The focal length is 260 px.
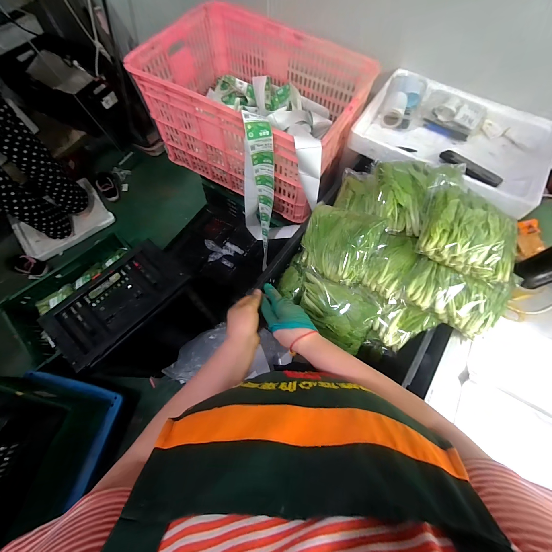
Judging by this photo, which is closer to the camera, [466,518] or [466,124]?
[466,518]

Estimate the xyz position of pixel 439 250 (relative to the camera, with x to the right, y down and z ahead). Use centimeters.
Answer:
(32.9, -5.2, 51.5)

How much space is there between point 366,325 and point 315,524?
454 mm

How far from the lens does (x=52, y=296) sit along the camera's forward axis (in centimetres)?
132.2

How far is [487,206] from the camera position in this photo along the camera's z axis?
544 mm

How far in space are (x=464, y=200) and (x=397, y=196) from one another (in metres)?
0.13

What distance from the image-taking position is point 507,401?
51.9 centimetres

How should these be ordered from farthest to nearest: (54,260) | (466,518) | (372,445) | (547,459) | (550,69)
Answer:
(54,260) > (550,69) > (547,459) > (372,445) > (466,518)

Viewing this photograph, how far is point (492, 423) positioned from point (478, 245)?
0.36m

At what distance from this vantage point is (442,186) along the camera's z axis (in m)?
0.57

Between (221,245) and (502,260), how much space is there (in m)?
1.15

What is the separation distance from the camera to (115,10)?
1327 millimetres

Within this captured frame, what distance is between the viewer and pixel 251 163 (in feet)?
2.29

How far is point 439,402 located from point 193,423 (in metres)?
0.53

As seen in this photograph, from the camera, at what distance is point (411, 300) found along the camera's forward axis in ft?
1.82

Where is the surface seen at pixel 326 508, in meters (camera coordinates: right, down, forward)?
(0.035, 0.161, 0.178)

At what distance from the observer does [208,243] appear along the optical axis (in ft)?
4.54

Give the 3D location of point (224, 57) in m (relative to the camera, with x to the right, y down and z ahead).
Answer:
(-0.187, -0.795, 0.963)

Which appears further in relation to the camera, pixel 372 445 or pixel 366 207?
pixel 366 207

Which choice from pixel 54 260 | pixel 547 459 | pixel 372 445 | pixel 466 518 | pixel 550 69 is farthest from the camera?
pixel 54 260

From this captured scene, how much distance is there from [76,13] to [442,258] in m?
1.92

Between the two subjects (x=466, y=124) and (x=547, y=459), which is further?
(x=466, y=124)

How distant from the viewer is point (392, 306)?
0.58m
